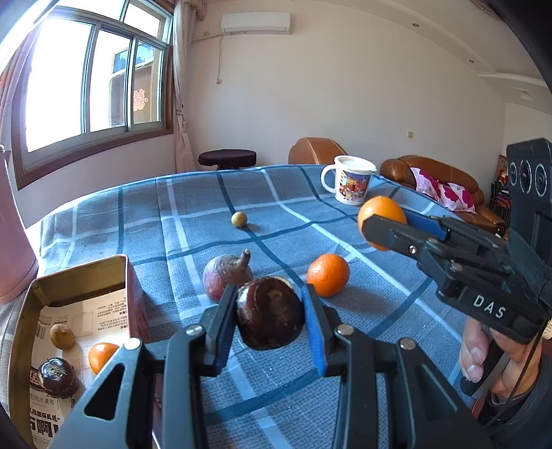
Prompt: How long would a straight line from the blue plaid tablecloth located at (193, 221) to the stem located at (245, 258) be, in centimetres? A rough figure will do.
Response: I'd say 19cm.

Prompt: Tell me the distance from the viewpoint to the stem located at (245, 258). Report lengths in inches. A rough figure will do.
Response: It's about 7in away.

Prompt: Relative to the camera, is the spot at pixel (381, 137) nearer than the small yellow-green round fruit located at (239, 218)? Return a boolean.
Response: False

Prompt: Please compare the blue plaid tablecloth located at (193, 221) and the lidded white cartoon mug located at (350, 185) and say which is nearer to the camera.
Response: The blue plaid tablecloth is nearer.

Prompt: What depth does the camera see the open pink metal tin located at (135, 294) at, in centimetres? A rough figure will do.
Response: Approximately 16cm.

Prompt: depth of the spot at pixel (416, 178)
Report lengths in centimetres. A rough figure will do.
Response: Its depth is about 192cm.

